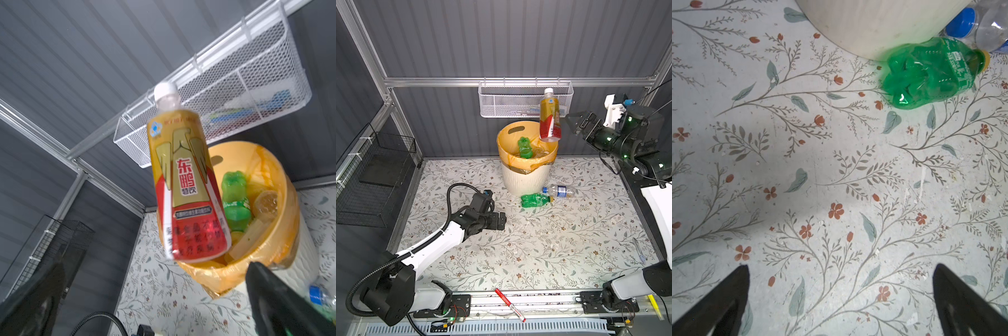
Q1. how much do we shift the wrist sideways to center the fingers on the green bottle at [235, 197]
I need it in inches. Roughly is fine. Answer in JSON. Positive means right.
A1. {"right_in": 7}

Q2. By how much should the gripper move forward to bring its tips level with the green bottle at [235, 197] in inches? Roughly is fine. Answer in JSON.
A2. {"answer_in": 11}

